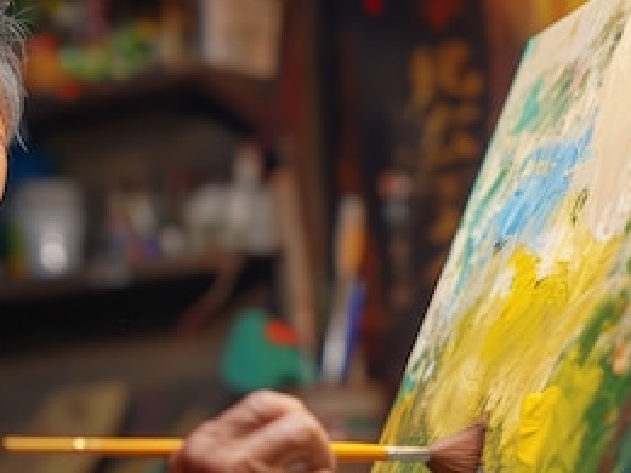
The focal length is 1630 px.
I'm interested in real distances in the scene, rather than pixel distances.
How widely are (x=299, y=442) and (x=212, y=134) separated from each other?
306cm

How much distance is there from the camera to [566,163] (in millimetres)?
1440

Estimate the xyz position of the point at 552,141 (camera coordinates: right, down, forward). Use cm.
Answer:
(21, -9, 151)

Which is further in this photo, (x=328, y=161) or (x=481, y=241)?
(x=328, y=161)

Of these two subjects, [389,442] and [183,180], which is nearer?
[389,442]

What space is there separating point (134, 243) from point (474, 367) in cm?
264

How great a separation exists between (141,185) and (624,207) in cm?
300

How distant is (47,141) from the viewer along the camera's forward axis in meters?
4.29

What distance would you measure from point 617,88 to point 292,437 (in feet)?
1.57

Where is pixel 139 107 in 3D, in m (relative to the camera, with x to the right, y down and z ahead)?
(-0.45, -0.33, 4.14)

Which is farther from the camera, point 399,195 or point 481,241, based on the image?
point 399,195

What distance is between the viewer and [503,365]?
1352mm

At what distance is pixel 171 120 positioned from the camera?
164 inches

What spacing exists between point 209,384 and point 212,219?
1.42 feet

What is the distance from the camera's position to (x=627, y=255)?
3.96 feet

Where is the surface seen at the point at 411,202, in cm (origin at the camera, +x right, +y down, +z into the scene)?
(22, -8, 377)

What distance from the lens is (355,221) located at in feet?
12.6

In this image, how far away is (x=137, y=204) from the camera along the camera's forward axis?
13.3 ft

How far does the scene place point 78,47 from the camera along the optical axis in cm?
407

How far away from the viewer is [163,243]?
158 inches

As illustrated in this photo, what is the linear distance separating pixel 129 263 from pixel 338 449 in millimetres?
2781
